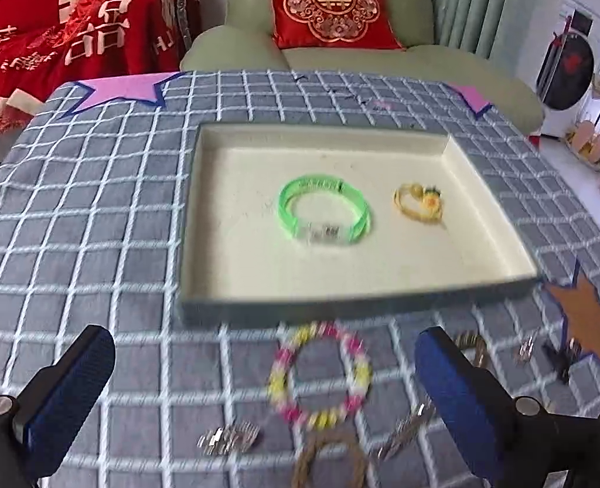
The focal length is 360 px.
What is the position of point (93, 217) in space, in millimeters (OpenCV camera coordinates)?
(-184, -22, 285)

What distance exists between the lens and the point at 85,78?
741 mm

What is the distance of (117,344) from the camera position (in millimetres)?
215

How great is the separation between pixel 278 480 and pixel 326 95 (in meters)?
0.466

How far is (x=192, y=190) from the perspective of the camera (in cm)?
28.5

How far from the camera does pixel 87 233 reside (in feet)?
0.895

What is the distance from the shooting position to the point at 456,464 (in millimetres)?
189

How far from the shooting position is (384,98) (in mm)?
509

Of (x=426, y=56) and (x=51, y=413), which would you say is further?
(x=426, y=56)

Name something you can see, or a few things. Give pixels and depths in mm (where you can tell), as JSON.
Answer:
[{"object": "tray", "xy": [353, 295]}, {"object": "table", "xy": [72, 246], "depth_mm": 261}]

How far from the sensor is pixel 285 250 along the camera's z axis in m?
0.286

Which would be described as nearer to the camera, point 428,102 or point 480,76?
point 428,102

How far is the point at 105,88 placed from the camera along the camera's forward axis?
17.89 inches

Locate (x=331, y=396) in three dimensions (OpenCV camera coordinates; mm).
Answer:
(21, 96, 215)

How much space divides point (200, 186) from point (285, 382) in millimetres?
189

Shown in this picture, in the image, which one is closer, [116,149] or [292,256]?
[292,256]

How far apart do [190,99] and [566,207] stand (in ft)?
1.755

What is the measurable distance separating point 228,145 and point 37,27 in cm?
138.5
